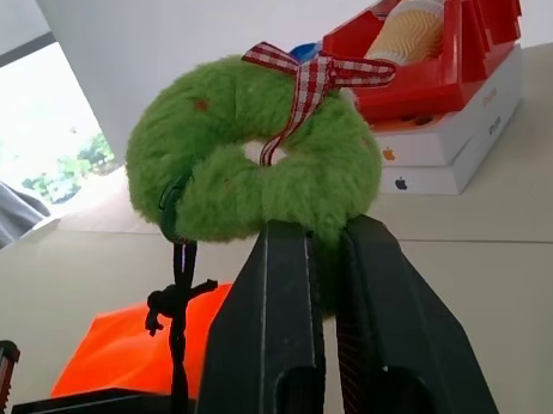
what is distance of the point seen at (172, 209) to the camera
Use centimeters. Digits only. 10.3
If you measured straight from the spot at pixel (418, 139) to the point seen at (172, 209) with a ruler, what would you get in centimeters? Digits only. 29.1
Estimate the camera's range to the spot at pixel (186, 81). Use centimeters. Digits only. 11.2
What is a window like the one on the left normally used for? It is normally used to let in daylight and give a view outside.
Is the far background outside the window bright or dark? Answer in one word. Bright
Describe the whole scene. A dark two-fingered gripper is at a fuzzy green ring decorated with a checked bow and a dark cord. Behind it is a pale surface with white boxes, a red plastic container and a bright orange item. A window lets in light on the left.
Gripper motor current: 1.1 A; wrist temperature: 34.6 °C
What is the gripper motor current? The gripper motor current is 1.1 A.
